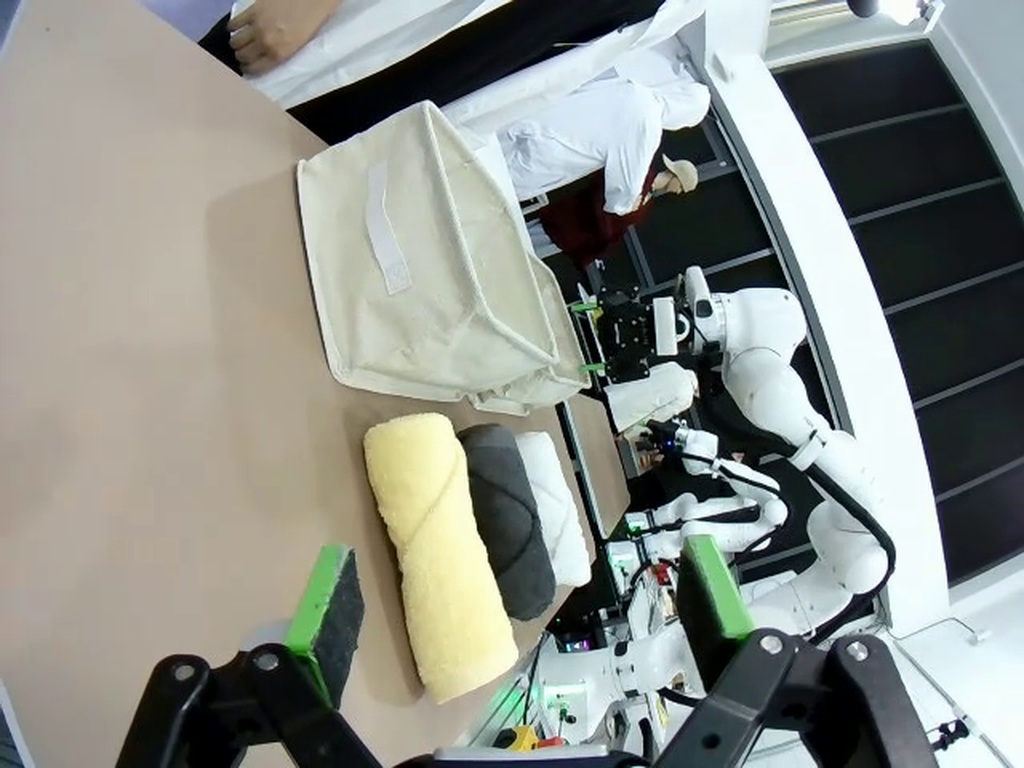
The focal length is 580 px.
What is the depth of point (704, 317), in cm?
75.6
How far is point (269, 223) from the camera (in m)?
0.416
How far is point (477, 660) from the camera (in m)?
0.390
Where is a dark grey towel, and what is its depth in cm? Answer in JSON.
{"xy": [500, 484], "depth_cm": 58.2}
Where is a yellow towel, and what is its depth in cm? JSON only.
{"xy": [456, 620], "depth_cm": 39.7}
